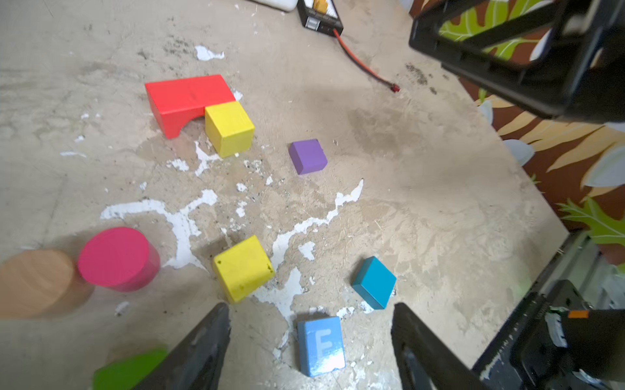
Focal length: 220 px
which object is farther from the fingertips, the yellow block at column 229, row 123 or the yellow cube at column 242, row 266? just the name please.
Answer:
the yellow block
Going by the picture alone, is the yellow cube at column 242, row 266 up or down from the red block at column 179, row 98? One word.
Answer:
down
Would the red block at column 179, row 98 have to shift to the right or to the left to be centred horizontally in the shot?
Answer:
right
